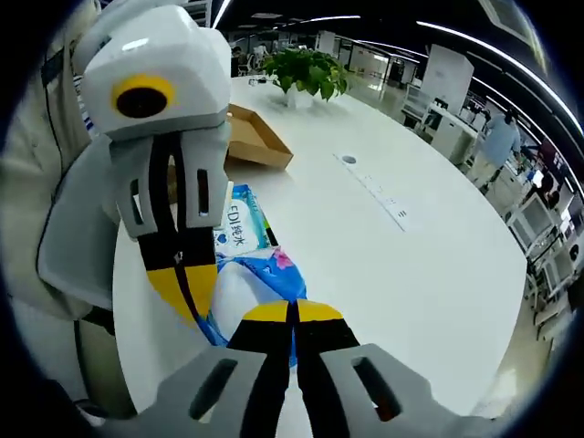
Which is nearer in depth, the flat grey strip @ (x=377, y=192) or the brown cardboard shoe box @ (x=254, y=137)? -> flat grey strip
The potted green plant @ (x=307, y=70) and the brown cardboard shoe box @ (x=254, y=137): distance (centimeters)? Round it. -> 40
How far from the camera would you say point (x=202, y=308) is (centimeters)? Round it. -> 11
